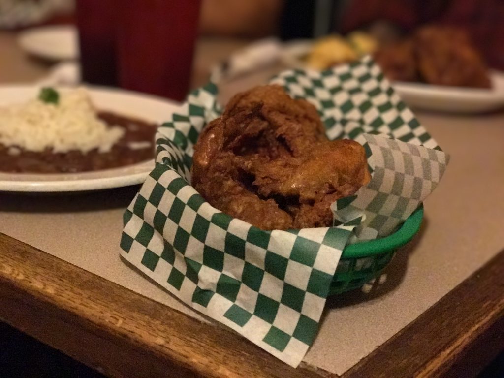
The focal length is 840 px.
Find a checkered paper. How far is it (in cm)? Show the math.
Position in the image: (274, 259)
Endpoints: (166, 287), (413, 118)
Apparent size = √((413 − 166)² + (287 − 118)²) = 299 px
Real size ≈ 23.6 cm
Distance from the camera = focal length × real size / apparent size = 840 × 23.6 / 299 = 66.3 cm
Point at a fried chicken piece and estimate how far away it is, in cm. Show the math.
Position in the image: (274, 163)
Endpoints: (197, 143), (365, 182)
Apparent size = √((365 − 197)² + (182 − 143)²) = 172 px
Real size ≈ 14.1 cm
Distance from the camera = focal length × real size / apparent size = 840 × 14.1 / 172 = 68.9 cm
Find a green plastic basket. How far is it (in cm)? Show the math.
Position in the image: (372, 256)
Endpoints: (330, 290), (422, 216)
Apparent size = √((422 − 330)² + (290 − 216)²) = 118 px
Real size ≈ 9.2 cm
Distance from the camera = focal length × real size / apparent size = 840 × 9.2 / 118 = 65.5 cm
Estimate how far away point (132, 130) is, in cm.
86.7
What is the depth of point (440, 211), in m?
0.834
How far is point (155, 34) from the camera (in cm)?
97.4
